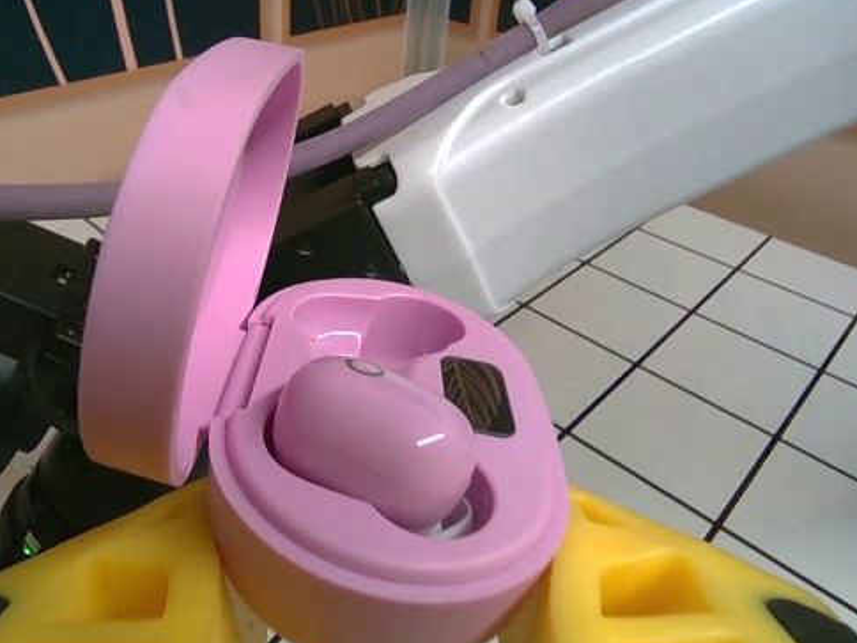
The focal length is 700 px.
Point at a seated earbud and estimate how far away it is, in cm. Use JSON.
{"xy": [363, 433], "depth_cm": 6.8}
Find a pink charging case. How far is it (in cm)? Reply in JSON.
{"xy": [227, 371], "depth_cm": 8.8}
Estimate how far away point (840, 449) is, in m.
0.45
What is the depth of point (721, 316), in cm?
57.7
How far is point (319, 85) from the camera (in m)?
0.89
